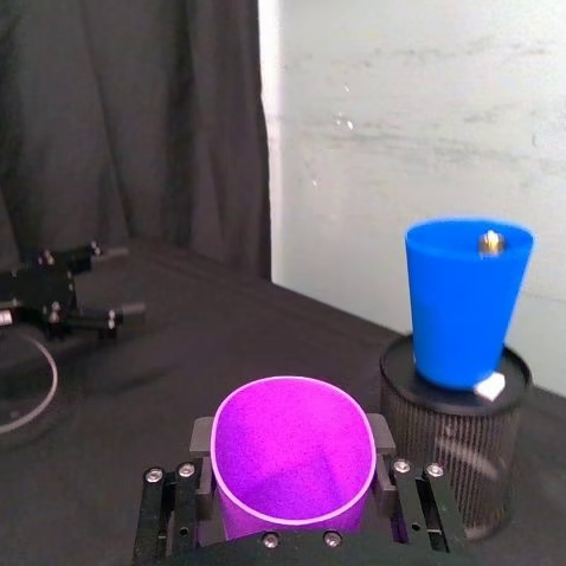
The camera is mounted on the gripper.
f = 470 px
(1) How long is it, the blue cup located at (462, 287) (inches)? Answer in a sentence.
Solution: At full length, the blue cup located at (462, 287) measures close to 3.8 in.
